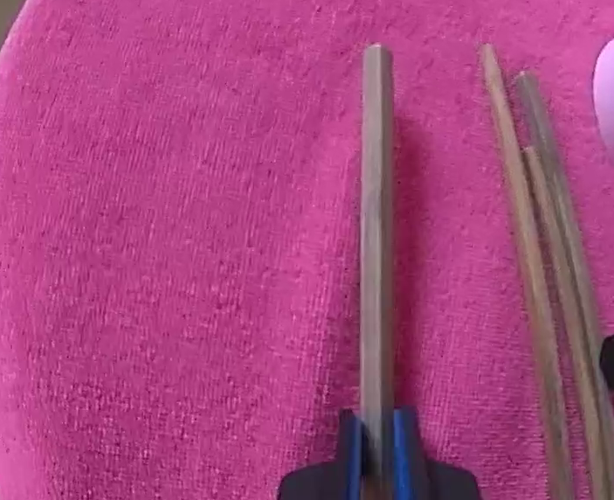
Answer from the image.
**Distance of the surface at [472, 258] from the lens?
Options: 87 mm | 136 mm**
136 mm

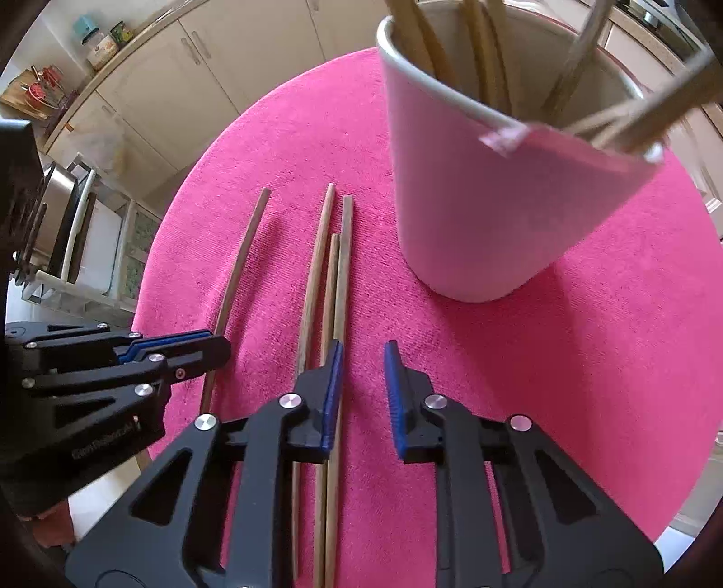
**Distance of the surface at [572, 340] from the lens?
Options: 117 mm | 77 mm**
117 mm

